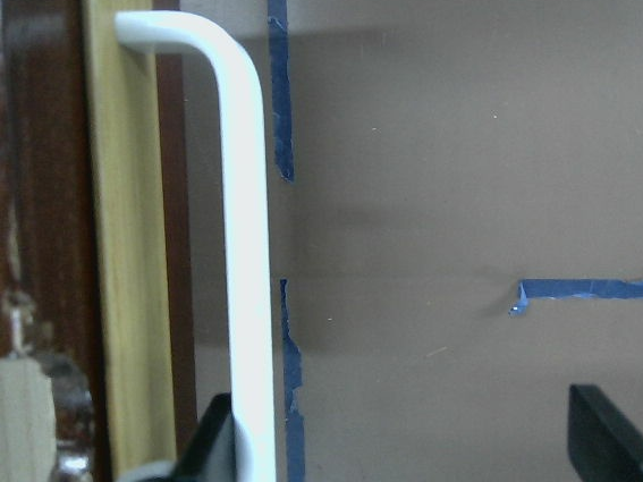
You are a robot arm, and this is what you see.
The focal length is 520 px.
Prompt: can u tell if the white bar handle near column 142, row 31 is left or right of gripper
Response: left

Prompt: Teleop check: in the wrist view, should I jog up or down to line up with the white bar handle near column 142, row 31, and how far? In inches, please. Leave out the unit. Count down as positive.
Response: -4

